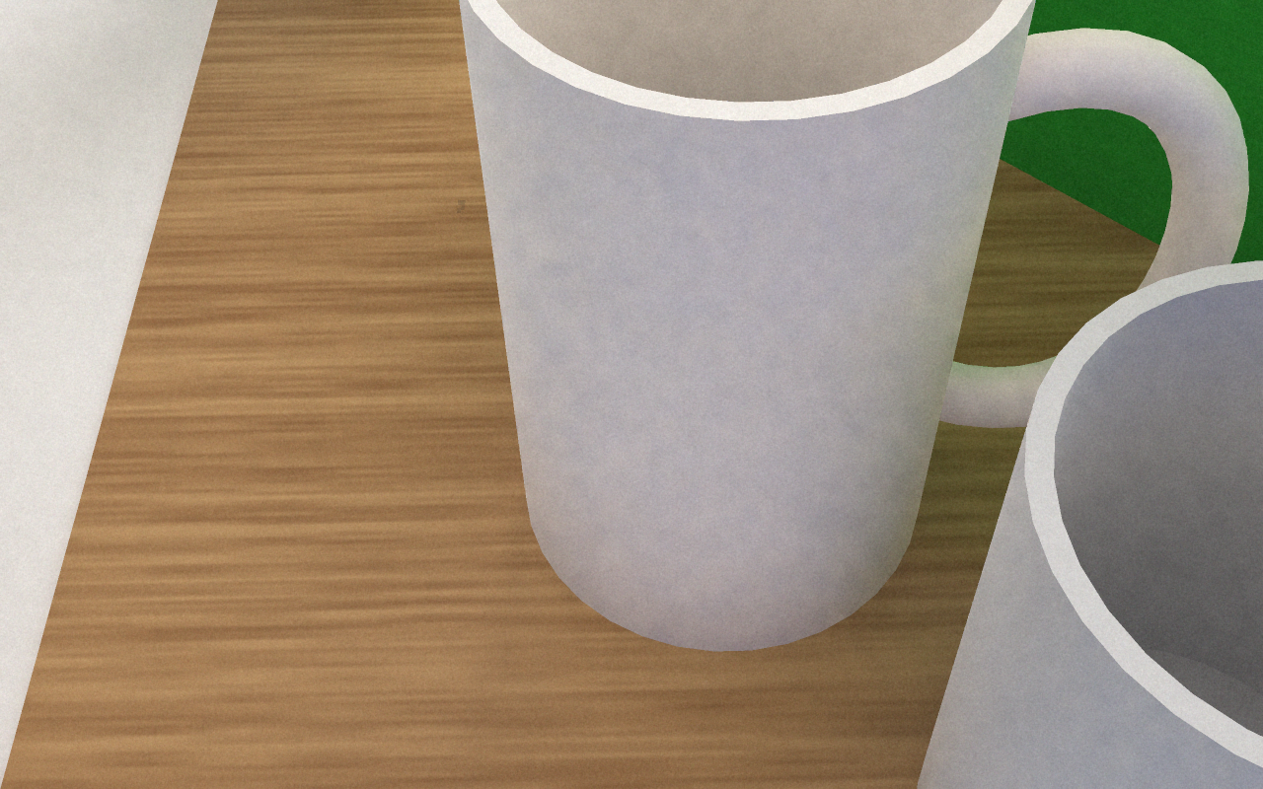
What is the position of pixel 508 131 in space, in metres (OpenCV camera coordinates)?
(-0.015, -0.031, 0.173)

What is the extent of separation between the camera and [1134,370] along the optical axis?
176 millimetres

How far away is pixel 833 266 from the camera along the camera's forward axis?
0.17 meters

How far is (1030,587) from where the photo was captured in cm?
15.2

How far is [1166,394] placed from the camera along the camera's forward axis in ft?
0.60

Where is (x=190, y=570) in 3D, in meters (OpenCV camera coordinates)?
(-0.076, 0.030, 0.253)

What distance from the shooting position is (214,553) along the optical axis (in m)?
0.26

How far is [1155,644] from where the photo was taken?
0.23 meters

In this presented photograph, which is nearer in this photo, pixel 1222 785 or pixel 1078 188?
pixel 1222 785

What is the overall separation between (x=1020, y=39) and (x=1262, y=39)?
0.11m

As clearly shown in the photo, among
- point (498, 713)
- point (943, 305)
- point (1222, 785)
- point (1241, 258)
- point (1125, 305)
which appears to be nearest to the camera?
point (1222, 785)

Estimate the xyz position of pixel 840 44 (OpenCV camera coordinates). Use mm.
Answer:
(32, -53, 222)

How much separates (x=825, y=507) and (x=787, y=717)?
0.133ft

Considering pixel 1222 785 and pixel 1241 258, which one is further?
pixel 1241 258

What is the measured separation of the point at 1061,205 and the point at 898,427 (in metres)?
0.12

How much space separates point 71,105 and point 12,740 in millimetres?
159

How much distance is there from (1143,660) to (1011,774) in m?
0.04

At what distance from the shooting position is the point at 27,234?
307mm

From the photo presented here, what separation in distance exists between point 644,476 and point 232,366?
110 millimetres

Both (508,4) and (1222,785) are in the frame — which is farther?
(508,4)

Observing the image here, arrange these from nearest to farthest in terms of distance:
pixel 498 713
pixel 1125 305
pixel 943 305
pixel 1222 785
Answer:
pixel 1222 785 → pixel 1125 305 → pixel 943 305 → pixel 498 713

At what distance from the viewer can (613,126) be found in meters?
0.16

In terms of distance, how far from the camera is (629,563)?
0.744 feet
